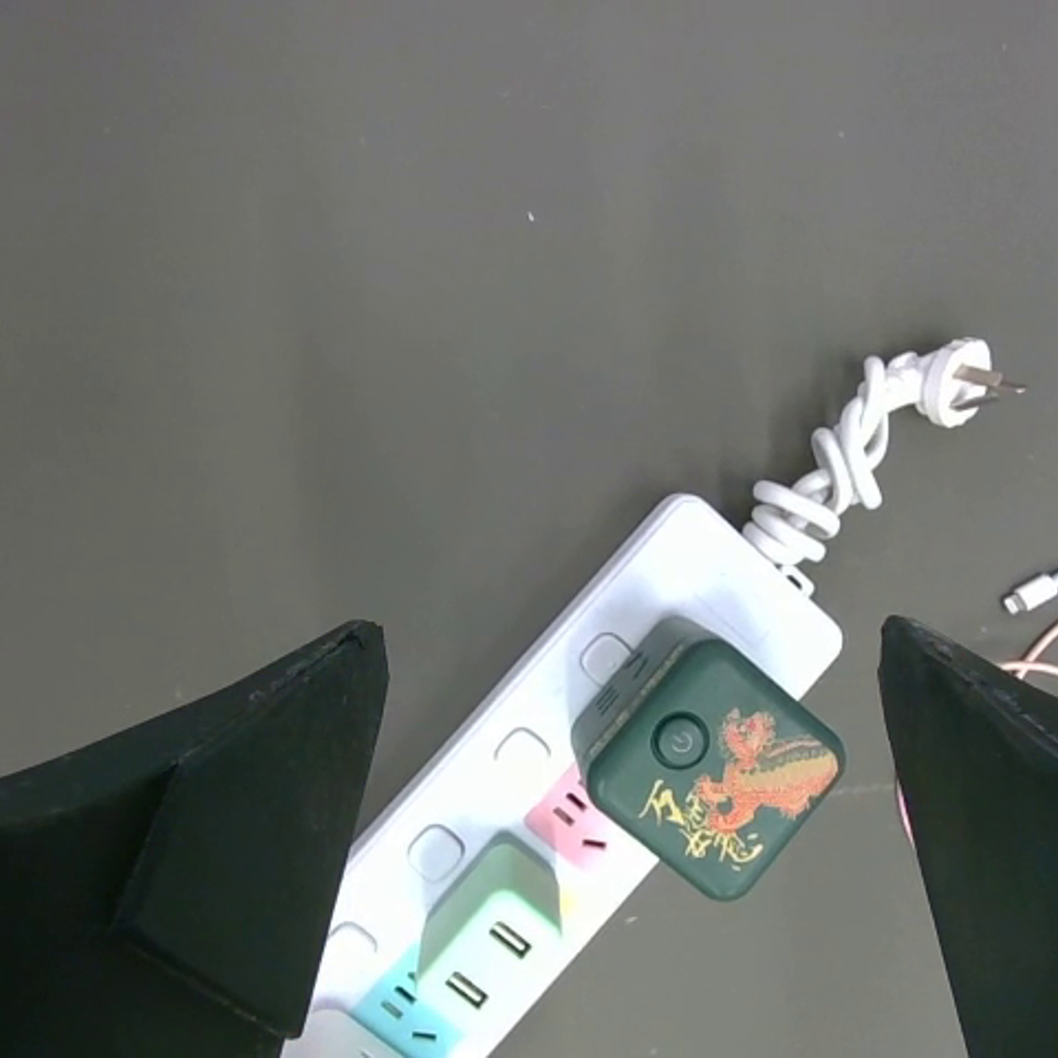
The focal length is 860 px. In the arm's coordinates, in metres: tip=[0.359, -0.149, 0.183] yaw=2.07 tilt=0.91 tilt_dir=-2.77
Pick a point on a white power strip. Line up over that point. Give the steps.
White power strip: at (499, 761)
Where the gripper would land: (570, 600)
Offset right in the image ≈ -0.023 m
Offset up in the image ≈ -0.051 m
Image right, in the arm's axes = (cos(yaw), sin(yaw)) = (cos(2.07), sin(2.07)) = (-0.479, 0.878)
Image up, in the arm's axes = (-sin(yaw), cos(yaw)) = (-0.878, -0.479)
Move = offset right × image right + offset up × image up = -0.023 × (-0.479, 0.878) + (-0.051) × (-0.878, -0.479) = (0.056, 0.004) m
New position = tip + move = (0.359, -0.149) + (0.056, 0.004) = (0.415, -0.145) m
Distance to move = √(0.056² + 0.004²) = 0.056 m
Already lined up (within 0.02 m)? 0.056 ≥ 0.02, so no
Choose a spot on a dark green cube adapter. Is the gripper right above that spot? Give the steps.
Dark green cube adapter: at (710, 772)
Where the gripper would land: (570, 600)
Offset right in the image ≈ 0.032 m
Offset up in the image ≈ -0.043 m
Image right, in the arm's axes = (cos(yaw), sin(yaw)) = (cos(2.07), sin(2.07)) = (-0.479, 0.878)
Image up, in the arm's axes = (-sin(yaw), cos(yaw)) = (-0.878, -0.479)
Move = offset right × image right + offset up × image up = 0.032 × (-0.479, 0.878) + (-0.043) × (-0.878, -0.479) = (0.022, 0.049) m
New position = tip + move = (0.359, -0.149) + (0.022, 0.049) = (0.381, -0.100) m
Distance to move = √(0.022² + 0.049²) = 0.054 m
Lined up (within 0.02 m)? 0.054 ≥ 0.02, so no
